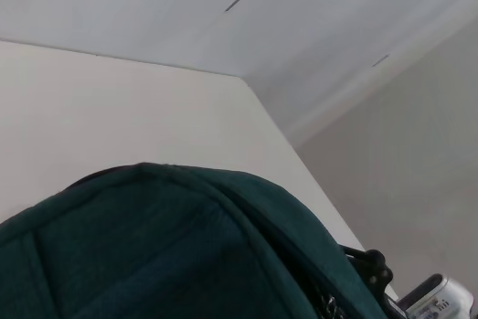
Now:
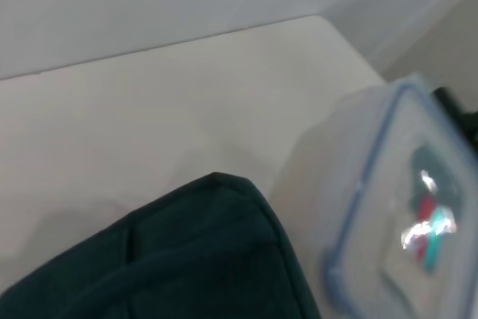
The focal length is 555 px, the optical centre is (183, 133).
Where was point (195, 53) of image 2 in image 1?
[137, 73]
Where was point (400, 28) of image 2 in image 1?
[297, 122]
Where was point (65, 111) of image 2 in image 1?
[16, 82]
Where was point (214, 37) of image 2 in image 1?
[154, 67]
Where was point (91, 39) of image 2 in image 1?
[54, 24]
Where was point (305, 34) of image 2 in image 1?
[229, 90]
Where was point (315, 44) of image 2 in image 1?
[237, 100]
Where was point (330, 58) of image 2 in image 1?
[248, 116]
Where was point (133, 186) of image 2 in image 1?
[72, 166]
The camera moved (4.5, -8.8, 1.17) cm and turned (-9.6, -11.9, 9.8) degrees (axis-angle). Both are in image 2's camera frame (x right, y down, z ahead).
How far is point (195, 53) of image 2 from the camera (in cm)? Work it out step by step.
Same point in image 1: (137, 73)
Lens distortion: small
Without the rotation = (137, 73) rotated by (9.6, 11.9, -9.8) degrees = (235, -25)
Disparity in y = -25 - 53 = -78 px
Pixels from centre = -25 - 133 = -158 px
Depth = (focal length * move down - pixels from centre * move ahead) / disparity = (555 * (-8.8) - (-158) * 1.17) / (-78) = (-4884 - (-184.86)) / (-78) = -4699.14 / (-78) = 60.2 cm
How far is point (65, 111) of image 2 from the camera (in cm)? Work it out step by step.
Same point in image 1: (16, 82)
Lens distortion: small
Without the rotation = (16, 82) rotated by (9.6, 11.9, -9.8) degrees = (119, 10)
Disparity in y = 10 - 111 = -101 px
Pixels from centre = 10 - 133 = -123 px
Depth = (focal length * move down - pixels from centre * move ahead) / disparity = (555 * (-8.8) - (-123) * 1.17) / (-101) = (-4884 - (-143.91)) / (-101) = -4740.09 / (-101) = 46.9 cm
